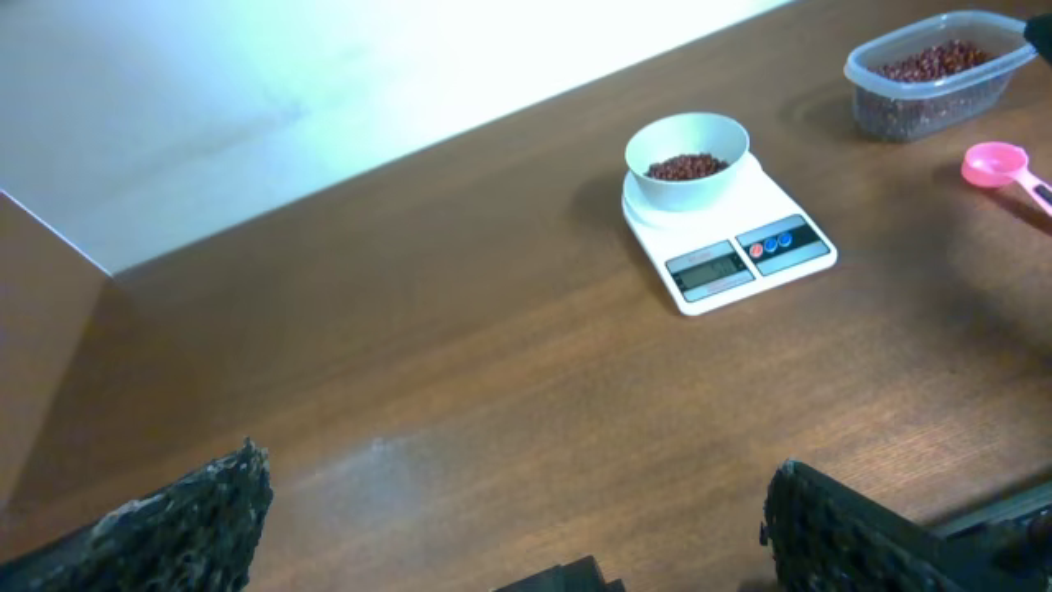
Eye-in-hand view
is the white bowl near x=687, y=132 less than 300 millimetres across
(1) Yes (2) No
1

Taking the white bowl near x=687, y=132 as the fixed target, in which direction, right or left, must the pink scoop near x=995, y=170 travel within the frame?
(1) left (2) right
1

in this photo, which way does the scale near x=729, y=249 have to slide to end up at the pink scoop near x=995, y=170: right or left?
(1) left (2) right
2

If the scale near x=729, y=249 were slid to the white bowl near x=687, y=132, which way would it move in the image, down or up?
(1) down (2) up
2

